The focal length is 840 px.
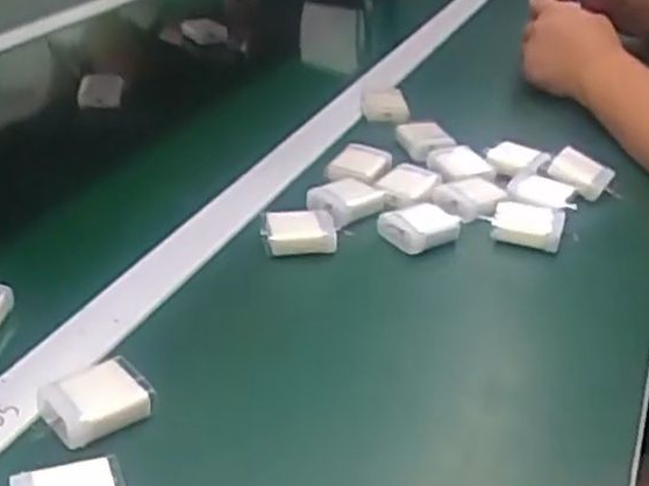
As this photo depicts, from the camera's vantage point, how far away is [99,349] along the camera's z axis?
523 millimetres

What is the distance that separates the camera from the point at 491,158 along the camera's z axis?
0.74m

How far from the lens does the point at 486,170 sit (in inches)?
28.41

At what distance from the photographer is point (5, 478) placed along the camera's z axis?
0.40m

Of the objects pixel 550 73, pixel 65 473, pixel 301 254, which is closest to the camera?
pixel 65 473

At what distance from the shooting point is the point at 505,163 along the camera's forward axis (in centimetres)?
72.8

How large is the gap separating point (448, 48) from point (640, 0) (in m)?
0.23

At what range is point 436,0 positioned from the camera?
192.4cm

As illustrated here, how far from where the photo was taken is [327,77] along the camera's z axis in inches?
85.19

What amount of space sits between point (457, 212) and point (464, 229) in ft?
0.12

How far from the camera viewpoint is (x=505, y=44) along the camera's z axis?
1186mm

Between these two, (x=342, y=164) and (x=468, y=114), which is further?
(x=468, y=114)

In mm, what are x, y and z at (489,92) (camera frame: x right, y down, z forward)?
(223, -204, 1156)

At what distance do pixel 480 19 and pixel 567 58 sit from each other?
350mm

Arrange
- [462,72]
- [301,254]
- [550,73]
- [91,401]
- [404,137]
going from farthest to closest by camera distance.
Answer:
[462,72], [550,73], [404,137], [301,254], [91,401]

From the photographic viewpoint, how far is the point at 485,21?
1162 mm

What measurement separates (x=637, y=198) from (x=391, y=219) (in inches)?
8.99

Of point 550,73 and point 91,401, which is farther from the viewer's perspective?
point 550,73

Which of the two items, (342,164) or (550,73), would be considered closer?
(342,164)

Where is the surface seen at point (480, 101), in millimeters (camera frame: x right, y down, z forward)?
(209, -189, 1139)

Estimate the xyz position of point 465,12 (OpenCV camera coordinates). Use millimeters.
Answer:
(200, -328, 1210)

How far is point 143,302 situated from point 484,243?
10.16 inches

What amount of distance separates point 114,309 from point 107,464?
0.15 m
